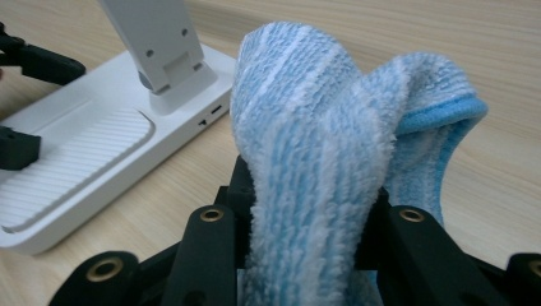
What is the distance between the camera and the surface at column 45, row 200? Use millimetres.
~142 millimetres.
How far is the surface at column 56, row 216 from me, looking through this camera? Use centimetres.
~14.1 centimetres.
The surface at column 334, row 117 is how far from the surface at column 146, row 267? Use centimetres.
~5.8 centimetres.
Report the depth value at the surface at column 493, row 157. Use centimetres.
~14.7 centimetres.
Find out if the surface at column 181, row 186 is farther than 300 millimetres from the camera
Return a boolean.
False
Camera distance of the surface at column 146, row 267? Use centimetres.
~6.0 centimetres.
